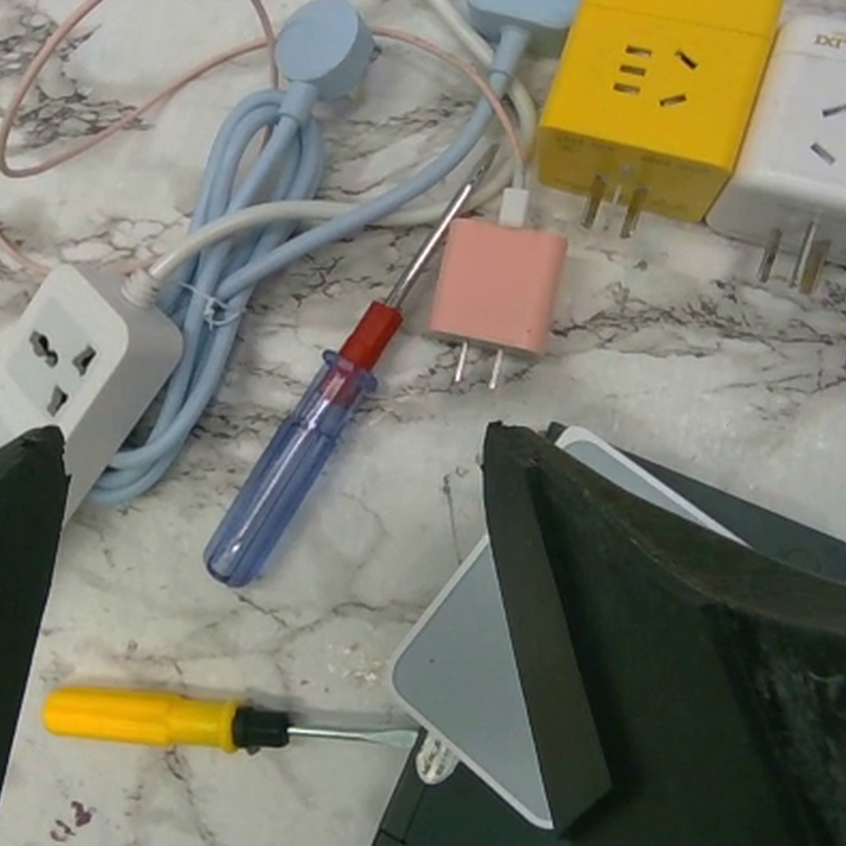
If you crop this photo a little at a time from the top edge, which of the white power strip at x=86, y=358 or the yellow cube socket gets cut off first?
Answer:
the yellow cube socket
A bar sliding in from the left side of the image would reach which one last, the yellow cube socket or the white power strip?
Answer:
the yellow cube socket
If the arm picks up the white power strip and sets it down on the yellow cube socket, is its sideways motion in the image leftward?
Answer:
no
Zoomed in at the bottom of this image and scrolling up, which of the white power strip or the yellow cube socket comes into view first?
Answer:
the white power strip
